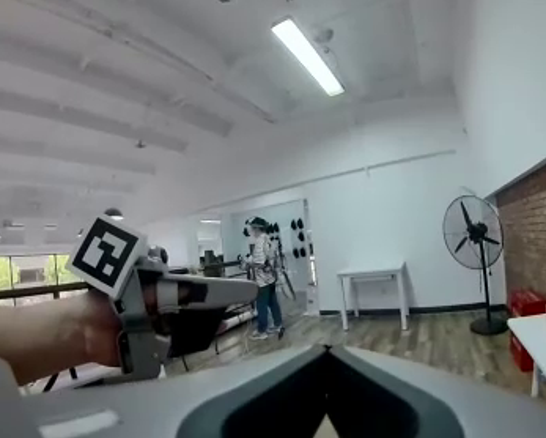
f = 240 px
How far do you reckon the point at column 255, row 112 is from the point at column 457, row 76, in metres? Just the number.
2.939

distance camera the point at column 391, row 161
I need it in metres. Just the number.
2.920

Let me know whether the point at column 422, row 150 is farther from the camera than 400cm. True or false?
false

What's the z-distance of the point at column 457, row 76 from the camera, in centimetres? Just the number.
206.1

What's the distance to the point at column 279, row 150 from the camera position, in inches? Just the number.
160.5

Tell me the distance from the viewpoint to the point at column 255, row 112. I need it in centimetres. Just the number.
375.1

